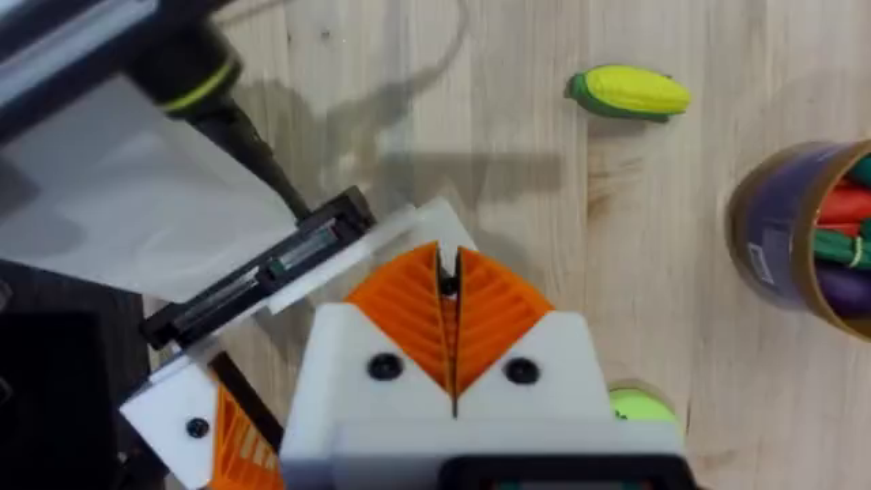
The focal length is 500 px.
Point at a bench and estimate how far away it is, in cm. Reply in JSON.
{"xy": [546, 233], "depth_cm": 40.4}
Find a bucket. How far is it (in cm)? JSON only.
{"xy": [803, 238], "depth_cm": 31.6}
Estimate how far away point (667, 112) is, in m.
0.375
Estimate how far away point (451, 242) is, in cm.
21.6
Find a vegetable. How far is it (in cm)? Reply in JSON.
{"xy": [630, 93], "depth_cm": 36.2}
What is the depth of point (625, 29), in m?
0.384
